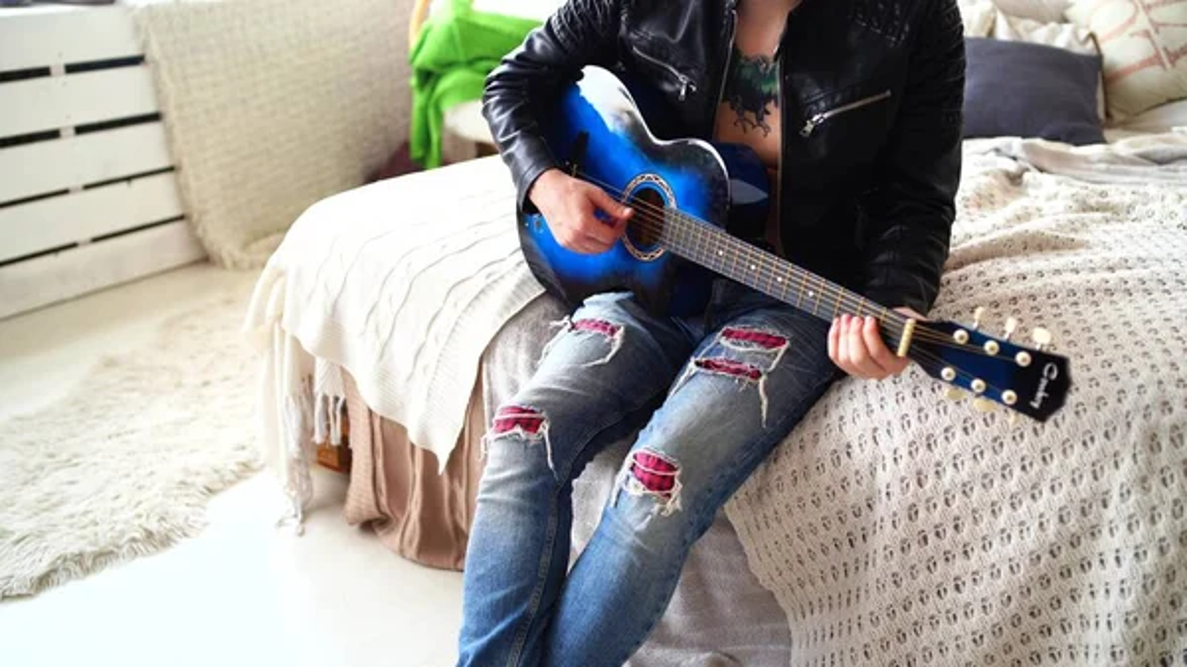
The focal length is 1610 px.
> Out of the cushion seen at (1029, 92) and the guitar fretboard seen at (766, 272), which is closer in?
the guitar fretboard
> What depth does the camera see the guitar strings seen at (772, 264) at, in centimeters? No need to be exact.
255 cm
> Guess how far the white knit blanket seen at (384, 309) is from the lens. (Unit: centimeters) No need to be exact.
309 cm
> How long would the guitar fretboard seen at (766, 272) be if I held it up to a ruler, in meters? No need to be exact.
0.41 m
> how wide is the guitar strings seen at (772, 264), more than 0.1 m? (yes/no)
no
